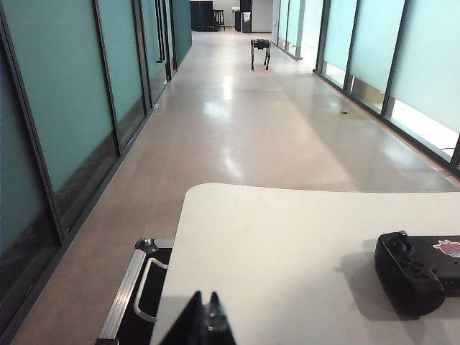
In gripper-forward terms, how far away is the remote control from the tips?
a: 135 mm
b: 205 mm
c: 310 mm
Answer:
b
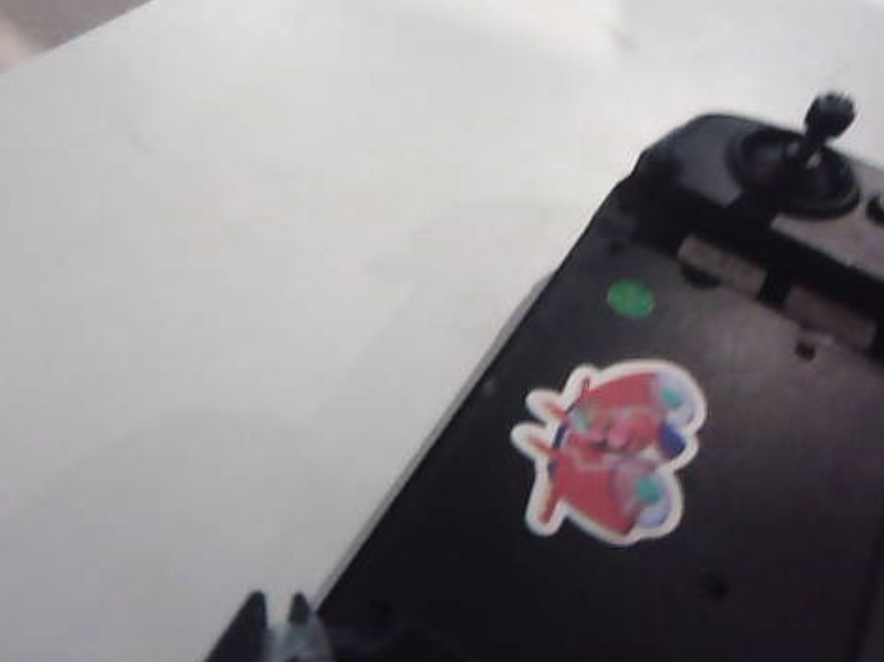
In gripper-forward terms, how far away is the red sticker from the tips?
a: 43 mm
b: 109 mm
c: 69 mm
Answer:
c
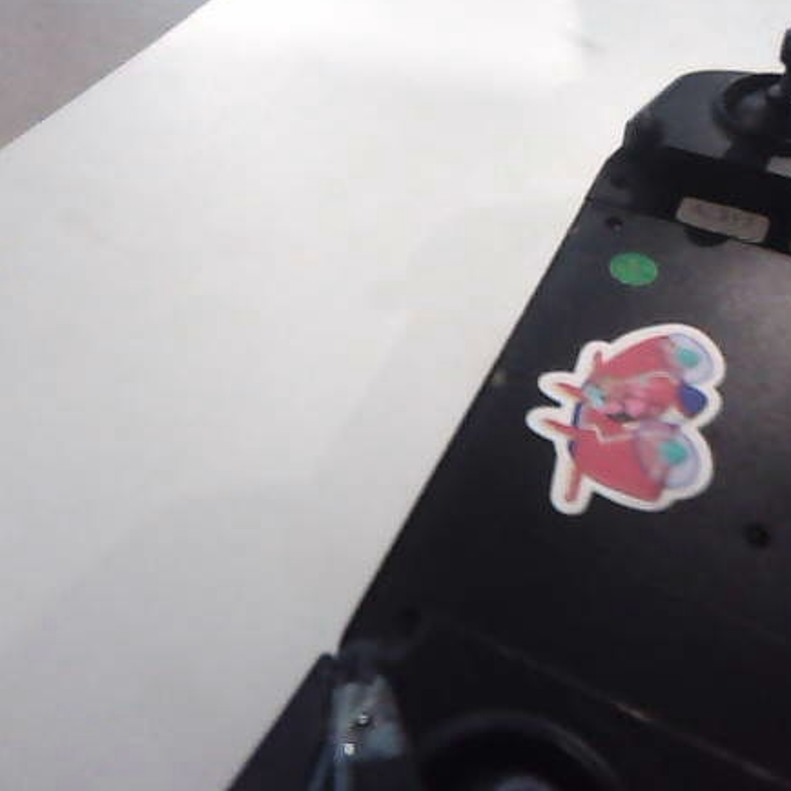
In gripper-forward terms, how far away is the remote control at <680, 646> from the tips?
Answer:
28 mm
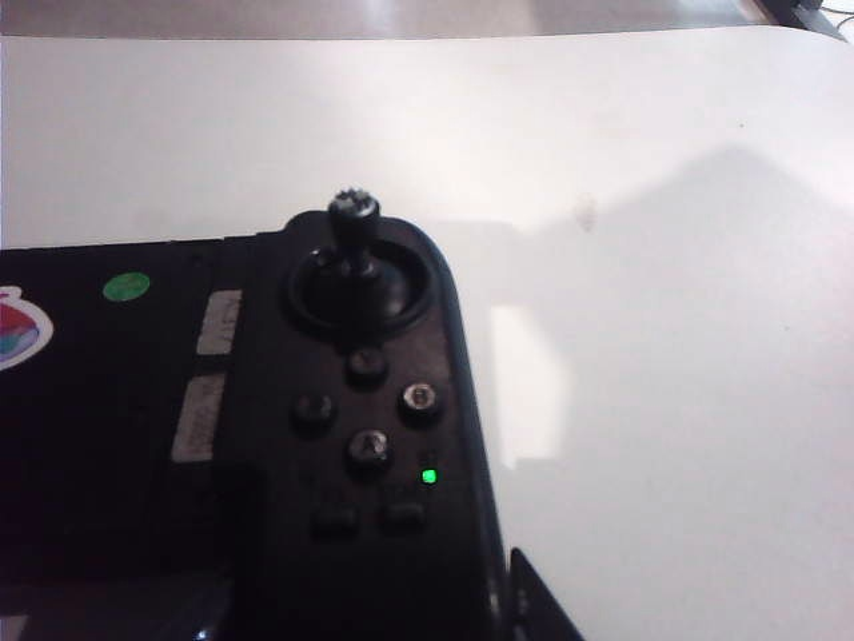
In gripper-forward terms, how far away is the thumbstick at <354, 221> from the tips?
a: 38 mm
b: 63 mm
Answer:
a
